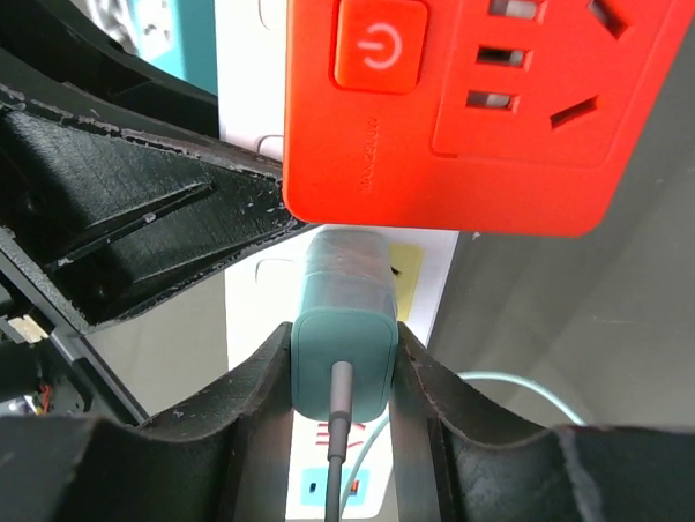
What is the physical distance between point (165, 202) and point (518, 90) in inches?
3.83

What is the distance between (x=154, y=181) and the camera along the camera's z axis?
0.410 ft

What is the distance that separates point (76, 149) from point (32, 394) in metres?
0.50

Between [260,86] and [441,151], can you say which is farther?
[260,86]

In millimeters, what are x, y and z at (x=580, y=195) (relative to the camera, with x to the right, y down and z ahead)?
(42, -12, 81)

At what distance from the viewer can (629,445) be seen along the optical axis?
0.03 metres

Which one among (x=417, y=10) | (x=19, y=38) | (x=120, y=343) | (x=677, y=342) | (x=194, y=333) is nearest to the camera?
(x=417, y=10)

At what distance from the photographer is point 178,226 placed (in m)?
0.13

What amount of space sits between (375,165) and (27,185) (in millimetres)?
100

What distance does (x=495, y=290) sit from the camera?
224mm

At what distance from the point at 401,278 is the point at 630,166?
11.4 centimetres

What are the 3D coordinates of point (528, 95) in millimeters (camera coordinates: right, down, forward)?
(29, -26, 72)

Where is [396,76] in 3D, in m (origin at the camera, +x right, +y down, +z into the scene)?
(0.008, -0.028, 0.070)

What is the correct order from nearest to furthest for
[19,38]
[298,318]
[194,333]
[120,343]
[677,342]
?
[298,318] < [19,38] < [677,342] < [194,333] < [120,343]

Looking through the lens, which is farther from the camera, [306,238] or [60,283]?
[306,238]

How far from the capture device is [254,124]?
5.03 inches

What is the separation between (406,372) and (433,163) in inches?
1.92

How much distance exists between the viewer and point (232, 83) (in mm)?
123

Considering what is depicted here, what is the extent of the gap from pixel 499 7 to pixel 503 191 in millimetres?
29

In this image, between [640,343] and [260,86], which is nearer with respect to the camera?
[260,86]

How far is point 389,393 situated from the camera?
87mm

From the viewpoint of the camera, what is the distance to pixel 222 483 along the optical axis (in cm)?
3.1

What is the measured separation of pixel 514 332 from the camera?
0.725 ft
